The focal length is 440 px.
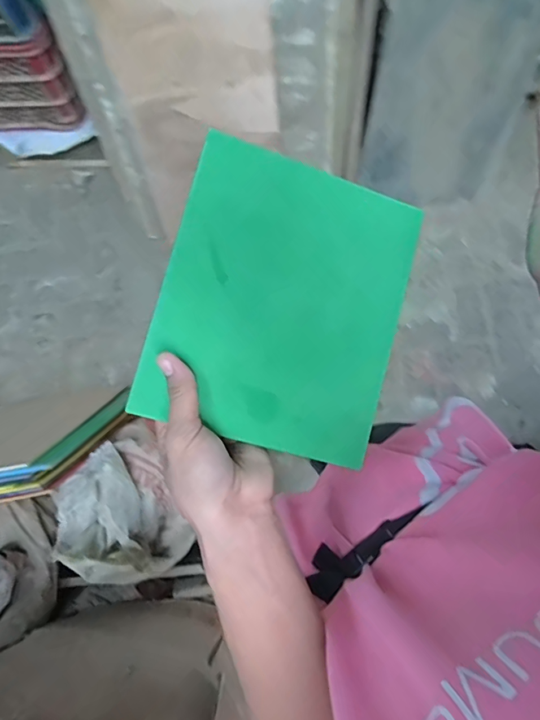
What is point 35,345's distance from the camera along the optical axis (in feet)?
4.70

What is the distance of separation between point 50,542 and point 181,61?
116.5 centimetres

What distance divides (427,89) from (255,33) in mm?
499

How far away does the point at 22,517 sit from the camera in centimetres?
86.9

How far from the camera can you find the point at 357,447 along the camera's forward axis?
318mm

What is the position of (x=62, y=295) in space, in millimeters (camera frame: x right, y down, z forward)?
(-686, -212, 1456)

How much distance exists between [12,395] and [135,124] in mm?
900

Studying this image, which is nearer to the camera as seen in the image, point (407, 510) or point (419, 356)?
point (407, 510)

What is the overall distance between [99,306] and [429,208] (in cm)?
116.9

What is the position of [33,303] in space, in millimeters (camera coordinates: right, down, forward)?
(-786, -187, 1459)

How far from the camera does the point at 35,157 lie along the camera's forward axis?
1450 millimetres

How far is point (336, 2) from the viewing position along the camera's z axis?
1.07 metres

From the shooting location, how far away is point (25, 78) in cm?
124.7

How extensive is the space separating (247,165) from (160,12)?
40.01 inches

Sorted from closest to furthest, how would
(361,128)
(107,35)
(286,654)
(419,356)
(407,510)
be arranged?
1. (286,654)
2. (407,510)
3. (107,35)
4. (361,128)
5. (419,356)

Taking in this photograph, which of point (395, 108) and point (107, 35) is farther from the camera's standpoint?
point (395, 108)

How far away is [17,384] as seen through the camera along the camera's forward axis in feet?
4.60

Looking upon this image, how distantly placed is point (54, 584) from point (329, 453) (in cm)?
80.0

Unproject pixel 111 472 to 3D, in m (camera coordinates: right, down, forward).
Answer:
(-0.309, 0.220, 0.858)

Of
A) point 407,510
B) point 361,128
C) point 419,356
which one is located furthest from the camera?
point 419,356

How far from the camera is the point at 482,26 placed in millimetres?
1083

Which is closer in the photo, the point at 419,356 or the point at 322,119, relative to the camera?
the point at 322,119

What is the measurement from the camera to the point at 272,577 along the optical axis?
0.27m
